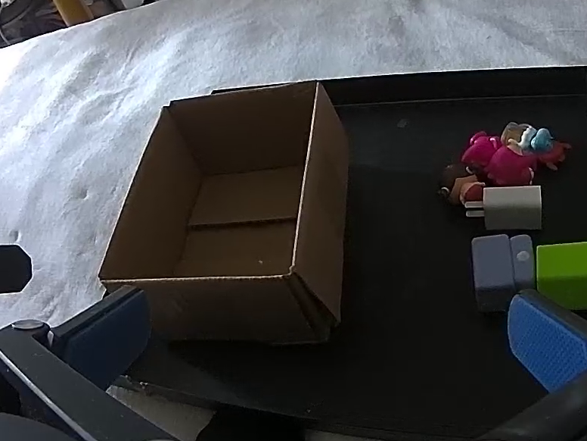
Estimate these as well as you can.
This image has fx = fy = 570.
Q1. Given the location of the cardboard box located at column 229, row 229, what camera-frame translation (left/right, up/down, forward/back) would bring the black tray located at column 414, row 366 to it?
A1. left: 143 millimeters, up: 75 millimeters, forward: 127 millimeters

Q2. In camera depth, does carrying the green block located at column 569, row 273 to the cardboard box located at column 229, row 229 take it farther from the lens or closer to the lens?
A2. farther

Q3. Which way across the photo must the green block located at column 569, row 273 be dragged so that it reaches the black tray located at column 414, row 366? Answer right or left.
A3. left

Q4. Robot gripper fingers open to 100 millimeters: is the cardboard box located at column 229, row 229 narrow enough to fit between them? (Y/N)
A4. N

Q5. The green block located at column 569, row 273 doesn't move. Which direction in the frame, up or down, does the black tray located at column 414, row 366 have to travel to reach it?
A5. up

